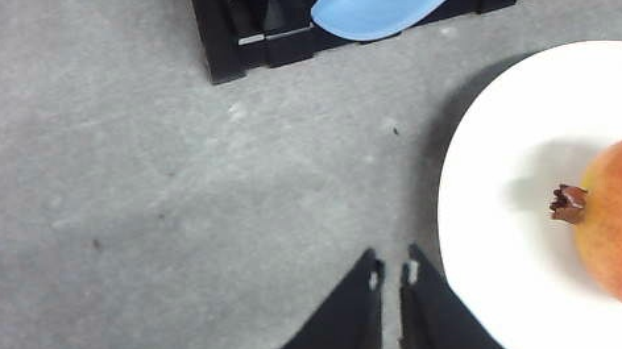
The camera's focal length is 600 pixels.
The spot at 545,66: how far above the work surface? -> 0.022 m.
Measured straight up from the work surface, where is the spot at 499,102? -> 0.020 m.
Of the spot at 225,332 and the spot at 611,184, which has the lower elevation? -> The spot at 225,332.
